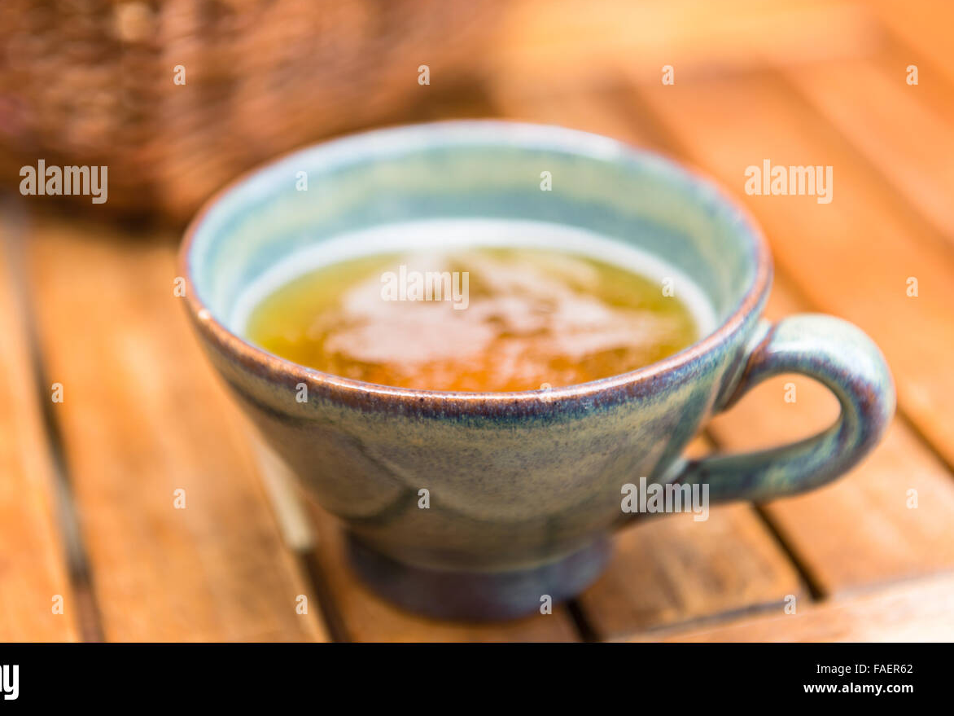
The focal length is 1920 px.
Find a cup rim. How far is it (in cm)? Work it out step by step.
Location: (474, 398)
Opposite edges: (185, 300), (770, 258)
Size in the image = √((770 − 185)² + (300 − 258)²) = 587 px
Real size ≈ 9.8 cm
Depth = focal length × real size / size in the image = 1920 × 9.8 / 587 = 32.1 cm
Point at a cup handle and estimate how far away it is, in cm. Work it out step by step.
Location: (825, 448)
Opposite edges: (725, 501), (865, 336)
Size in the image = √((865 − 725)² + (501 − 336)²) = 216 px
Real size ≈ 3.8 cm
Depth = focal length × real size / size in the image = 1920 × 3.8 / 216 = 33.8 cm
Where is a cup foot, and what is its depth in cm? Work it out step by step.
Location: (478, 584)
Opposite edges: (368, 584), (597, 577)
Size in the image = √((597 − 368)² + (584 − 577)²) = 229 px
Real size ≈ 4.2 cm
Depth = focal length × real size / size in the image = 1920 × 4.2 / 229 = 35.2 cm
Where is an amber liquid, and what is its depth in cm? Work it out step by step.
Location: (471, 321)
Opposite edges: (249, 318), (693, 321)
Size in the image = √((693 − 249)² + (321 − 318)²) = 444 px
Real size ≈ 8.5 cm
Depth = focal length × real size / size in the image = 1920 × 8.5 / 444 = 36.8 cm
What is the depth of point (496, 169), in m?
0.396
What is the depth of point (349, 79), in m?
0.488
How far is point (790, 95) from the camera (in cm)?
53.1
